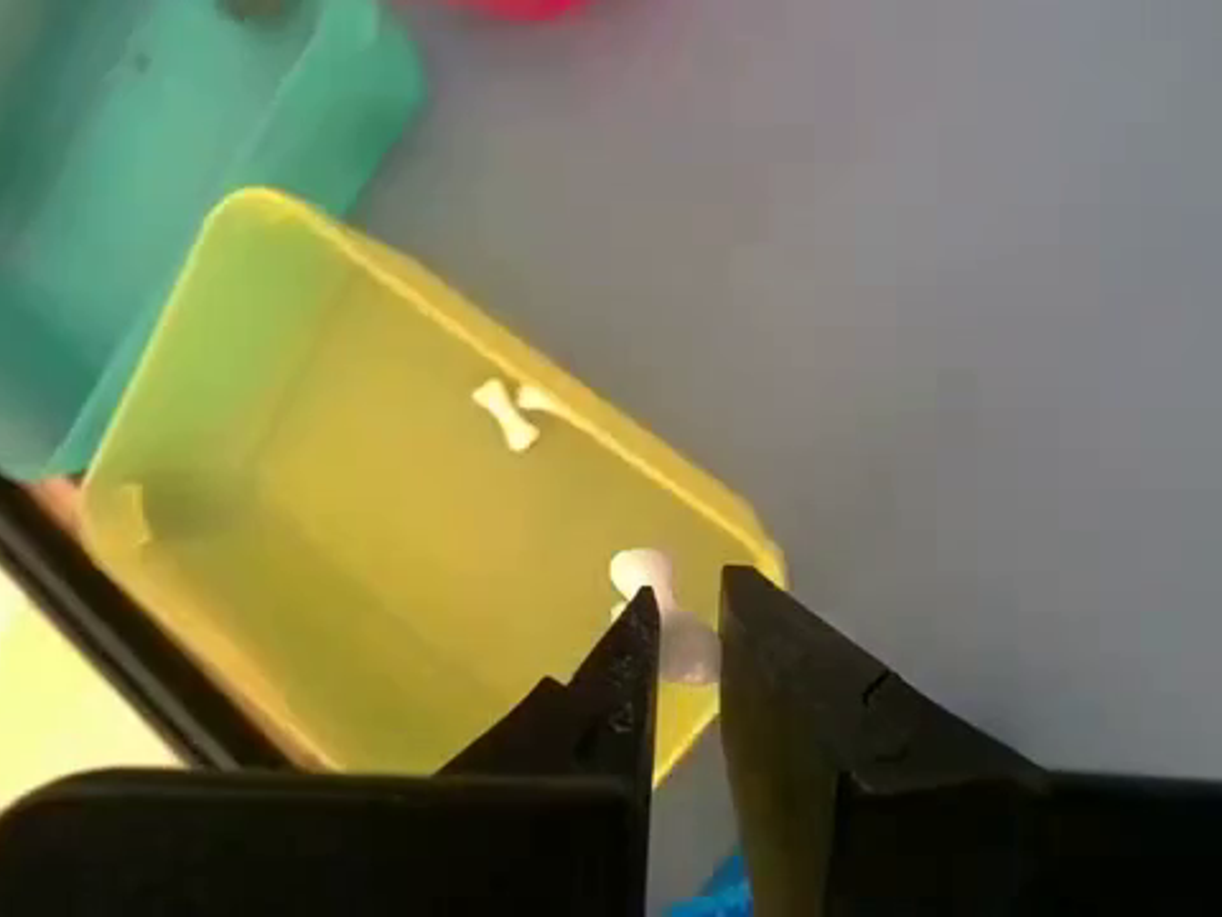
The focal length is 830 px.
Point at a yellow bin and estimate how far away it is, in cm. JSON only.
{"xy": [370, 487], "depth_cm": 29.2}
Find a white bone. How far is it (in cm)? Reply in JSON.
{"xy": [487, 396], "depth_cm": 27.3}
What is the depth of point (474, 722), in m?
0.287
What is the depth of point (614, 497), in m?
0.267
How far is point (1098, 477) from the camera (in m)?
0.226
